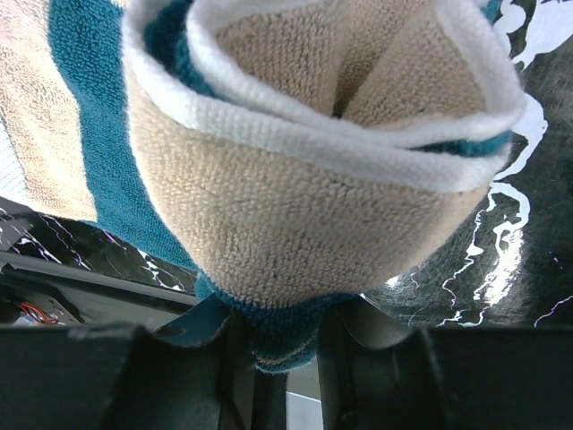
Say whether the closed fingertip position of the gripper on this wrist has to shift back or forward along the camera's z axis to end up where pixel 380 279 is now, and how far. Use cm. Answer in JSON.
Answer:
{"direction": "back", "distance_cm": 5.4}

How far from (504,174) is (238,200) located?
0.109 metres

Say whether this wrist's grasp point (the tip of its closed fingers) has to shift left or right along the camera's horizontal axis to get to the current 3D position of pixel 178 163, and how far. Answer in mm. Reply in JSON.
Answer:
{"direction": "left", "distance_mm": 23}

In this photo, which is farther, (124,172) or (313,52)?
(124,172)

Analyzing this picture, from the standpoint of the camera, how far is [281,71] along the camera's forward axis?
0.274 feet

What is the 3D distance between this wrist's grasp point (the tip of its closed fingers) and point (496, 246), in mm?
97

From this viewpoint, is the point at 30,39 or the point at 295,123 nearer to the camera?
the point at 295,123

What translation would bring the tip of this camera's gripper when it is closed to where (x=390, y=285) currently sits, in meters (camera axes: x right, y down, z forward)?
(0.060, 0.019, 0.053)

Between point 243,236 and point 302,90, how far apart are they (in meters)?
0.039

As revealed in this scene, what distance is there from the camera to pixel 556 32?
0.098 m

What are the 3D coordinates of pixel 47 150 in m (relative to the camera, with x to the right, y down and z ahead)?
(-0.120, -0.034, 0.172)

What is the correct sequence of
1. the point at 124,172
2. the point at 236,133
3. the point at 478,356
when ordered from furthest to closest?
1. the point at 124,172
2. the point at 236,133
3. the point at 478,356

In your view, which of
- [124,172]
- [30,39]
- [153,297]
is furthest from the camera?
[153,297]

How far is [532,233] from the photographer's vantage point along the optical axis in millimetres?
149

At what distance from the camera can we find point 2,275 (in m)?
0.373

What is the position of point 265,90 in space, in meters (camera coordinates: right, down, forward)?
(-0.005, -0.027, 0.074)

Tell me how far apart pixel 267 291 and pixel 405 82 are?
65 millimetres

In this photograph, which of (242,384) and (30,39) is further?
(30,39)

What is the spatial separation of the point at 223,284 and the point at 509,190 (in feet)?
0.382

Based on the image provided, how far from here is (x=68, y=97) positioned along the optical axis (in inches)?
5.74

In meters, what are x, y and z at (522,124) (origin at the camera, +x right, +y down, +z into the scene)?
(0.079, -0.032, 0.118)

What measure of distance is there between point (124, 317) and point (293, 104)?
366mm

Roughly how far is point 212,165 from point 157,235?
0.140 m

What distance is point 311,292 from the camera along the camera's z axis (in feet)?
0.319

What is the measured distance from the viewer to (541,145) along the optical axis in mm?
121

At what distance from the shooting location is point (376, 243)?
0.086m

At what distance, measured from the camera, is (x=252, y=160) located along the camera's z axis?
7.5cm
